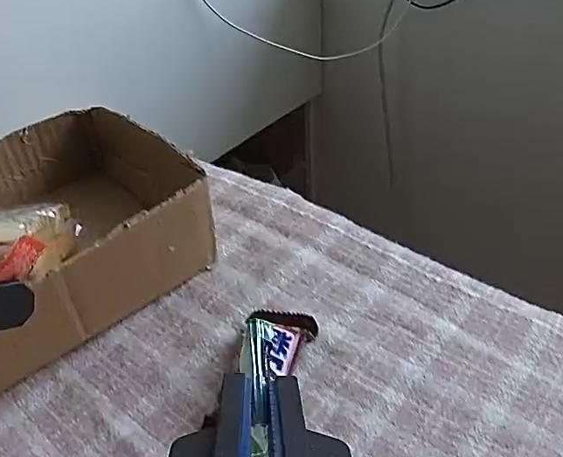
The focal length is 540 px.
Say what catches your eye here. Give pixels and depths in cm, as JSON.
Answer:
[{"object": "cloth", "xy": [511, 384], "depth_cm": 25.8}, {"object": "box", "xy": [153, 262], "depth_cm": 29.6}]

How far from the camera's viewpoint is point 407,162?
2.560 feet

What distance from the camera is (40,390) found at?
0.262 meters

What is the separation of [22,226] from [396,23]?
57.5 cm

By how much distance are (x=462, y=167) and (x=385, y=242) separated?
42.2cm

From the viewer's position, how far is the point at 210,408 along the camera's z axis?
0.257m

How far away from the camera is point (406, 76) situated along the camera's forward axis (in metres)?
0.710

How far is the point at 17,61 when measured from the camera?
412mm

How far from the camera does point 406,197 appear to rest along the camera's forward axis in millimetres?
810

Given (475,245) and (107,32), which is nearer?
(107,32)

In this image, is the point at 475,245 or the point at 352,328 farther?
the point at 475,245

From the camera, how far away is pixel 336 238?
0.354m

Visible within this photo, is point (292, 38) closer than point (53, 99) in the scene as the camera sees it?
No

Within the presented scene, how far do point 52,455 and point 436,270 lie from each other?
0.247 metres

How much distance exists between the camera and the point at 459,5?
23.92 inches

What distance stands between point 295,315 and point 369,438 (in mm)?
79

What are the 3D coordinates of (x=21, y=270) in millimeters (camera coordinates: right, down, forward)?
(-97, 15, 185)

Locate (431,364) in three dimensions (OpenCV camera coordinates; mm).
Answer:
(80, 72, 273)
